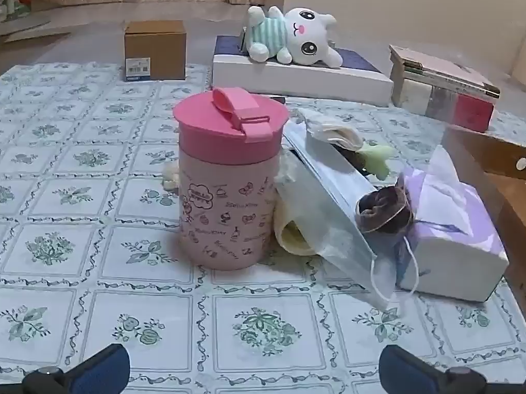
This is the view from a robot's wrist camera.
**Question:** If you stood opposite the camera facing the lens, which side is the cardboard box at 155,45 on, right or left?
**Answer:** Right

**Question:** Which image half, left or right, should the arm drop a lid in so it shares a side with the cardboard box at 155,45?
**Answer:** Left

